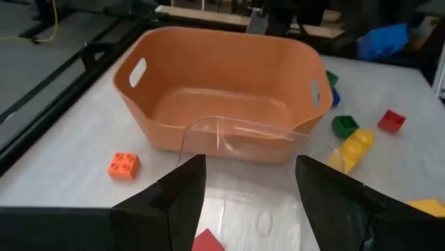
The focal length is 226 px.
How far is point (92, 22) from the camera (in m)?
2.52
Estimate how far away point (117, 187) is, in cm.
31.0
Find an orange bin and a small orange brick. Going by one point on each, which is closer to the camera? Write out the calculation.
Orange bin: at (222, 98), depth ≈ 43.9 cm
Small orange brick: at (124, 165), depth ≈ 30.9 cm
Depths: 30.9 < 43.9
Closer: small orange brick
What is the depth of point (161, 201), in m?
0.06
